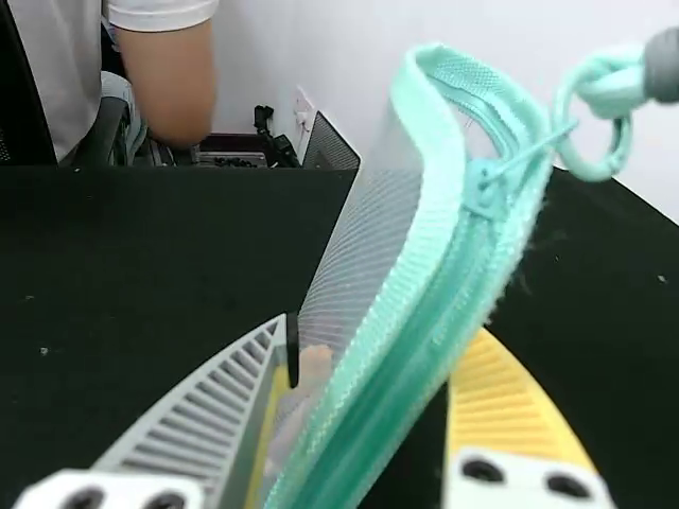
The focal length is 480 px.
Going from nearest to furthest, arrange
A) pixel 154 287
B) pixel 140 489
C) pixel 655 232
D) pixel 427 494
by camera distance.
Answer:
pixel 140 489 < pixel 427 494 < pixel 154 287 < pixel 655 232

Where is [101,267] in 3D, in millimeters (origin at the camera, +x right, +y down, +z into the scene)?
(-151, 14, 323)

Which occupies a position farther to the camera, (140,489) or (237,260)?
(237,260)

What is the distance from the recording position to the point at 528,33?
2.349 ft

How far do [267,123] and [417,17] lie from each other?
61.0 cm

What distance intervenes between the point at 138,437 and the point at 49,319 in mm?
239

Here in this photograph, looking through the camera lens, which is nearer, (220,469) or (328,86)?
(220,469)

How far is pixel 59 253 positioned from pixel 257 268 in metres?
0.131

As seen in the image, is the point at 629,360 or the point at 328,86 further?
the point at 328,86

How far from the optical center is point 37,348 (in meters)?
0.269

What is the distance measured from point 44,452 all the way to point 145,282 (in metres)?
0.120

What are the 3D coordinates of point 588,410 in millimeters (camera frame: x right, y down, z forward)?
(180, 113, 335)

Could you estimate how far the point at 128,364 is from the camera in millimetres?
275

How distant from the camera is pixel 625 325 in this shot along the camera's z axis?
42.0 centimetres

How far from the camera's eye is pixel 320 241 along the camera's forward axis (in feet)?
1.320

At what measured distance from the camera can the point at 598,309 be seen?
42.7cm

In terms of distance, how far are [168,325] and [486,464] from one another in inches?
10.14

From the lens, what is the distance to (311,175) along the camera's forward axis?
473 mm

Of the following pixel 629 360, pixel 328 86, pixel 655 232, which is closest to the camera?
pixel 629 360

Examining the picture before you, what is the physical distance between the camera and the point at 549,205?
21.64 inches

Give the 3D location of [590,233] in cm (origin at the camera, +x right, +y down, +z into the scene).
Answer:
(28.3, -1.5, 52.3)

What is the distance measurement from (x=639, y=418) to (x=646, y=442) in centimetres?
2.0

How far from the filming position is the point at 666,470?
1.026 ft
